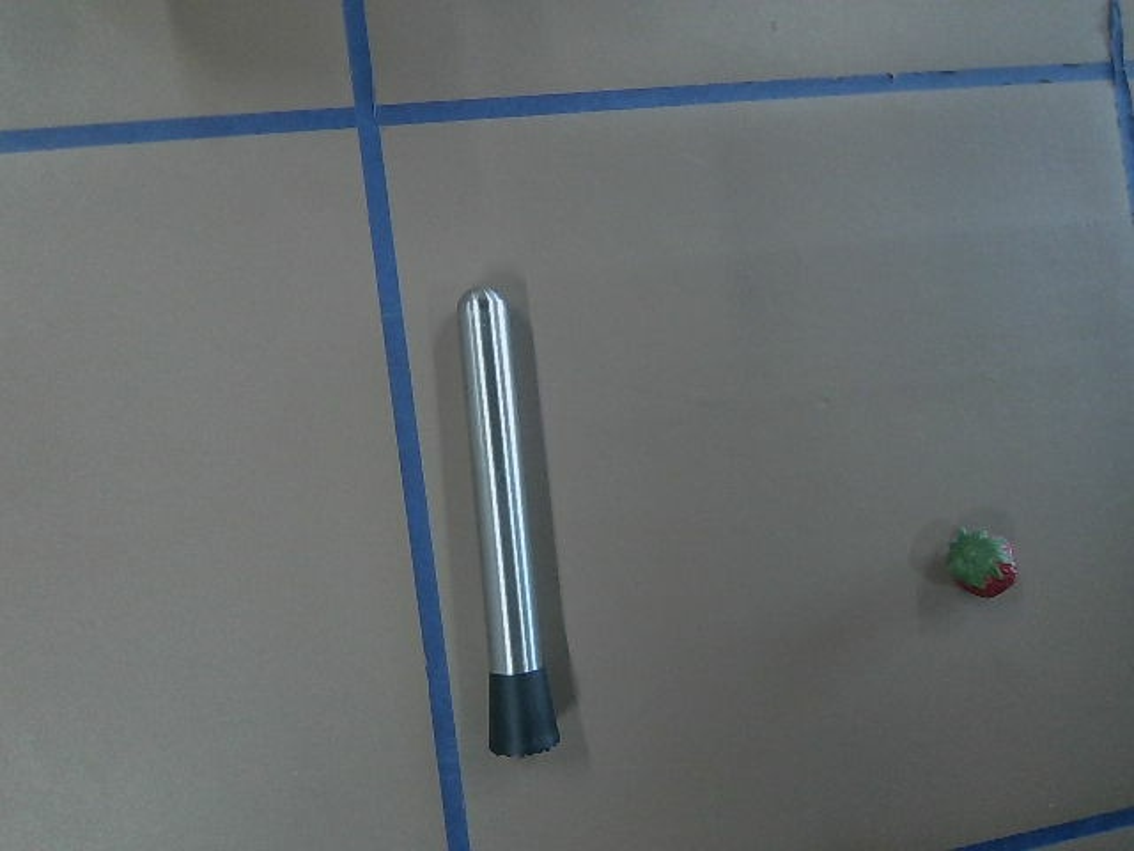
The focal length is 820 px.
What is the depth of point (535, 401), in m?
0.391
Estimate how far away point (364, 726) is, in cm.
37.5
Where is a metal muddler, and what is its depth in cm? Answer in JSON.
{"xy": [521, 713], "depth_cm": 36.7}
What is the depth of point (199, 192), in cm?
37.0
